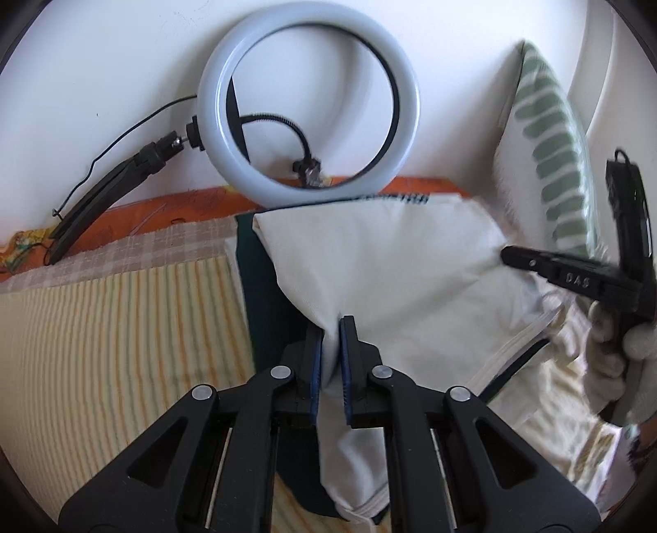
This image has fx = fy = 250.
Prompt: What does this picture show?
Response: A black two-jawed gripper is at a white cloth with dark green edges on a bed, with a ring-shaped light, a green and white striped pillow and a gloved hand holding another black device nearby.

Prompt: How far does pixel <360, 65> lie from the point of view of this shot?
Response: Roughly 0.243 m.

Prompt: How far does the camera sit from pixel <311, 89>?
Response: Pixel <311, 89> sits about 0.250 m away.

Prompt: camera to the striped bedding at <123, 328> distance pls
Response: About 0.139 m.

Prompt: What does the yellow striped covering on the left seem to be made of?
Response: Woven fabric

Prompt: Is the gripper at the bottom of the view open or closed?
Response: It is nearly closed, with the white cloth between its jaws.

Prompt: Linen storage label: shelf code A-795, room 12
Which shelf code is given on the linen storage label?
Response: A-795

